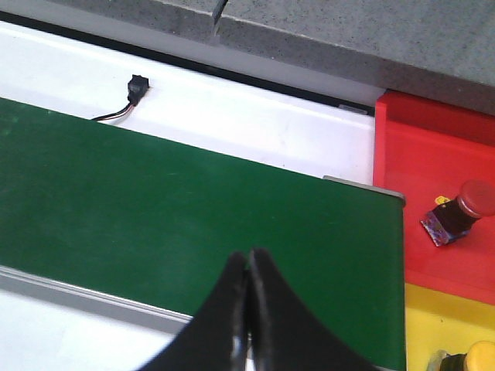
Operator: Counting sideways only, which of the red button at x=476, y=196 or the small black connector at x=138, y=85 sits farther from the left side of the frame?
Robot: The red button.
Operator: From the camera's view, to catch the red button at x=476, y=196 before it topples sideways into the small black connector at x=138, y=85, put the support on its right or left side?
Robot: Left.
